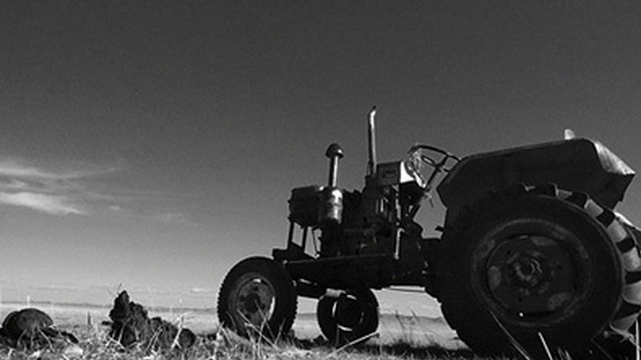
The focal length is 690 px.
the vintage tractor seen at column 481, row 255 distance from viewpoint:
3.96m
depth at the spot at pixel column 508, row 286:
3.79m
the spot at pixel column 502, row 169-the spot at pixel column 524, row 247 closer to camera:
The spot at pixel column 524, row 247
